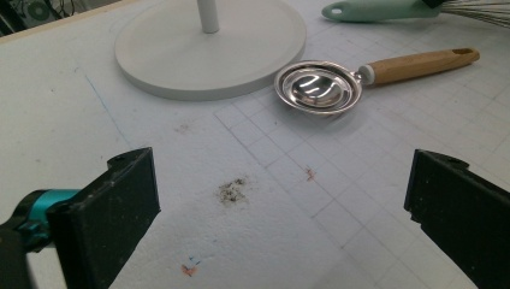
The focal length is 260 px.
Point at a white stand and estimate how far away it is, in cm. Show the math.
Location: (187, 64)
Opposite edges: (116, 49), (303, 49)
Size in the image = 303 - 116 = 187 px
Real size ≈ 19.6 cm
Distance from the camera = focal length · real size / size in the image = 260 · 19.6 / 187 = 27.3 cm
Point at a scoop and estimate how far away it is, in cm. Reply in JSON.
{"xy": [318, 87], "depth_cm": 22.3}
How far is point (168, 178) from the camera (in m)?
0.19
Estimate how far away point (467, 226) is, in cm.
7.3
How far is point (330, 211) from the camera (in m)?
0.17
